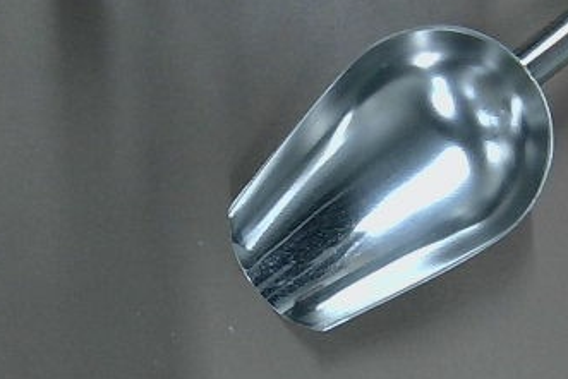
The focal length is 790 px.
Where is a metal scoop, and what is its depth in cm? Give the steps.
Location: (419, 160)
Opposite edges: (414, 31), (549, 166)
Span in pixels = sqrt((549 - 414)**2 + (166 - 31)**2) = 191 px
Physical span ~ 8.0 cm
Depth = focal length * physical span / span in pixels = 790 * 8.0 / 191 = 33.1 cm
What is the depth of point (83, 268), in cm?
37.4
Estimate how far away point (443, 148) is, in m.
0.350
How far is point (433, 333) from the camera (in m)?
0.370
